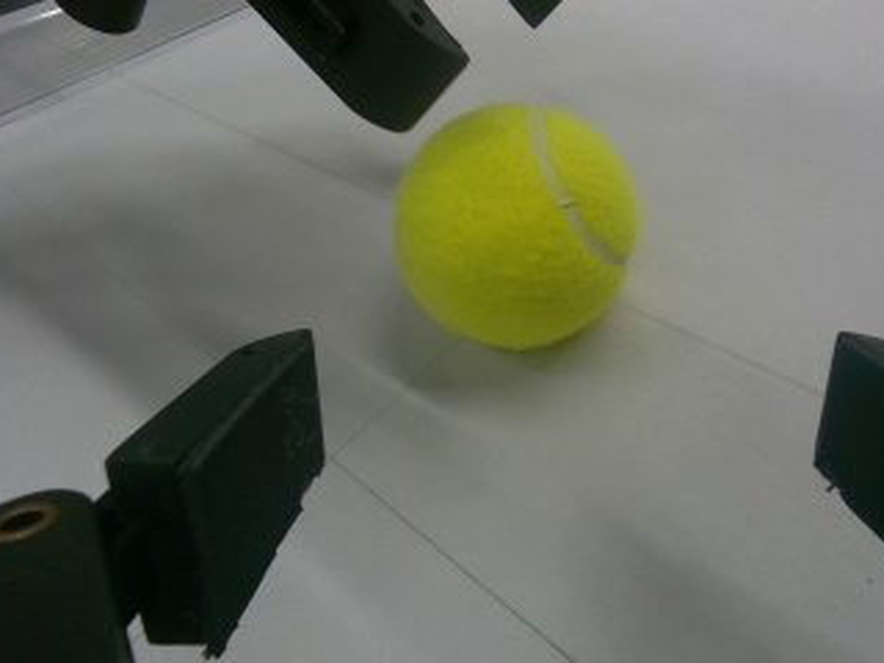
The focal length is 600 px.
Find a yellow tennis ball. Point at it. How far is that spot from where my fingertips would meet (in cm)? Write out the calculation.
Where the fingertips would meet: pixel (560, 366), depth ≈ 11.2 cm
Yellow tennis ball: pixel (520, 225), depth ≈ 13.8 cm
Forward = object depth − fingertip depth = 13.8 − 11.2 = 2.6 cm
Right of the fingertips ≈ -0.7 cm
Down from the fingertips ≈ -3.1 cm
Total distance = √(forward² + right² + down²) = √(2.6² + (-0.7)² + (-3.1)²) = 4.1 cm
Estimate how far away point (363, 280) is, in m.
0.212
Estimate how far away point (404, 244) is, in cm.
15.5
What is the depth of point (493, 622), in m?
0.131
